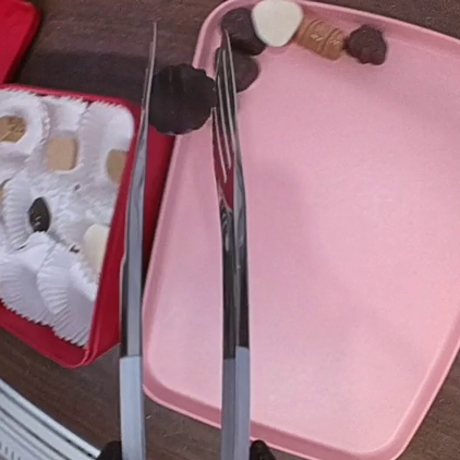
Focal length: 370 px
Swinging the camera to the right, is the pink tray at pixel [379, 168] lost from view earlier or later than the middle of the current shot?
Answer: later
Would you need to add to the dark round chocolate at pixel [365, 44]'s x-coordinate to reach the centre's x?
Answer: no
